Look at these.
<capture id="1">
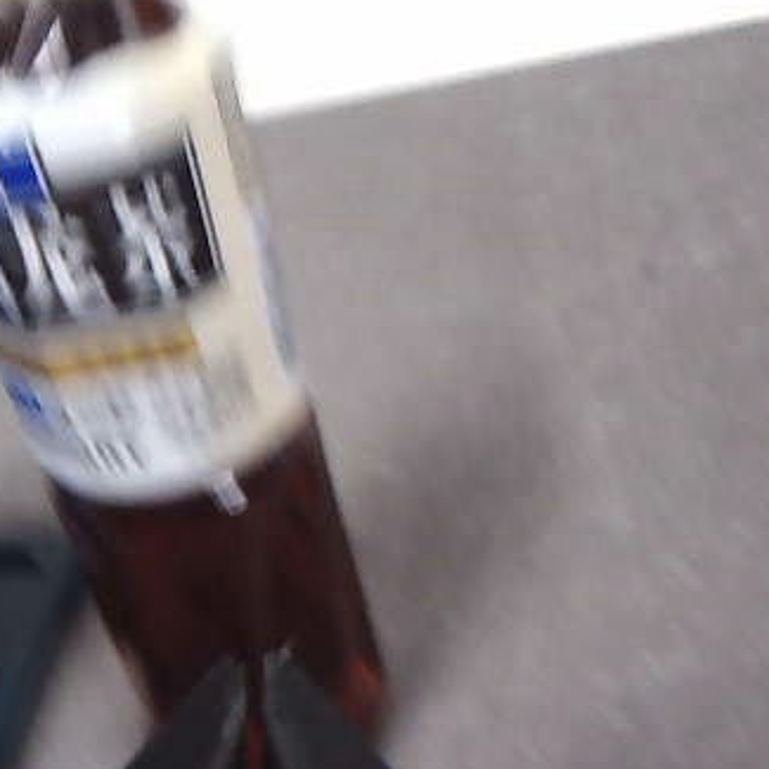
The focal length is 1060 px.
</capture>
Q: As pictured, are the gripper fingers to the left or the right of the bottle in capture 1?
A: right
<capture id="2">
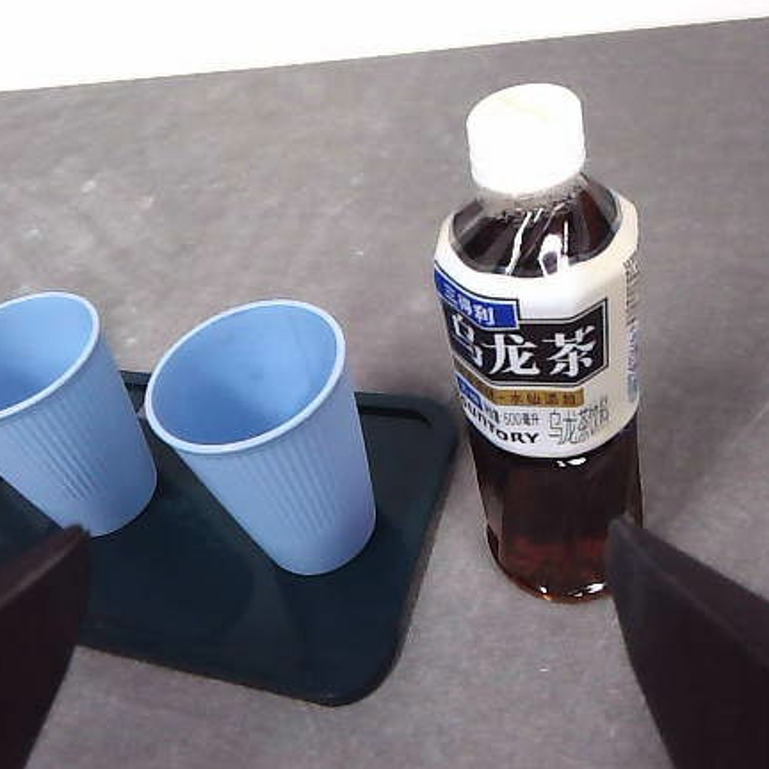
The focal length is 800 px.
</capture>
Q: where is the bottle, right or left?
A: right
